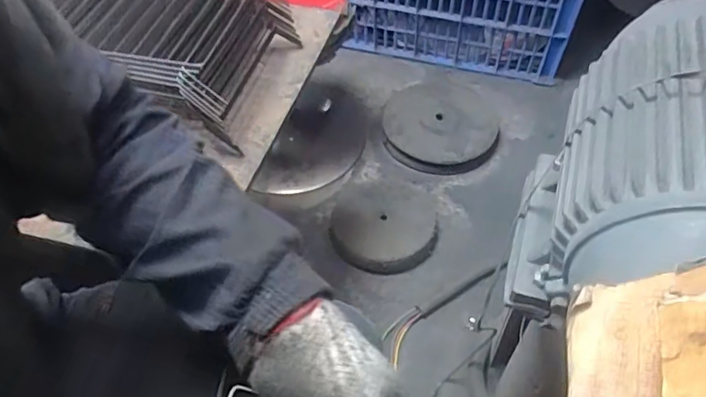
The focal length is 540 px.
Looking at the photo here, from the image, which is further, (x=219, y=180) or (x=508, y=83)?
(x=508, y=83)

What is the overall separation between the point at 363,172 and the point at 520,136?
42.0cm

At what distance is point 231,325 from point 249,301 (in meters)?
0.022

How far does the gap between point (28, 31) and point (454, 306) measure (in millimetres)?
922

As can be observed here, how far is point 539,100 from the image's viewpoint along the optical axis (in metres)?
1.415

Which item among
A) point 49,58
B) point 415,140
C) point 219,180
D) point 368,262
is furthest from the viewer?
point 415,140

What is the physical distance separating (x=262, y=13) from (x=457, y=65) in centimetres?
95.3

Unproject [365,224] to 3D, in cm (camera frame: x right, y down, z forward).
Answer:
(2.9, 5.5, 114.9)

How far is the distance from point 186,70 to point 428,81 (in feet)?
3.306

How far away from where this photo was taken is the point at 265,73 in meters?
0.729

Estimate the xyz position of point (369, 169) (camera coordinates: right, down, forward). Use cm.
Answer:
(4.1, -6.9, 127.9)

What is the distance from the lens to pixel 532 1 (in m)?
1.364

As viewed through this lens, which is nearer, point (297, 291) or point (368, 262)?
point (297, 291)

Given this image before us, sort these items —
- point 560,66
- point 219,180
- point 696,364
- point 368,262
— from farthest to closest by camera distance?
point 560,66
point 368,262
point 219,180
point 696,364

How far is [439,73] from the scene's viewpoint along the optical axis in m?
1.495

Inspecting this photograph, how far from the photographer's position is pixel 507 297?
0.512m

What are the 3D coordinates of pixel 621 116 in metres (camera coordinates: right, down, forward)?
(0.220, -0.067, 0.434)

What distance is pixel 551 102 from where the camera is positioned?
1376mm

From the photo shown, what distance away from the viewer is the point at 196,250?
1.199ft

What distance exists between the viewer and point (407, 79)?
4.949ft

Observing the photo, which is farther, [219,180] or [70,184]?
[219,180]

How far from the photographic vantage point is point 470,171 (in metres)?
1.273

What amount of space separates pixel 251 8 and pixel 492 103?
887 mm
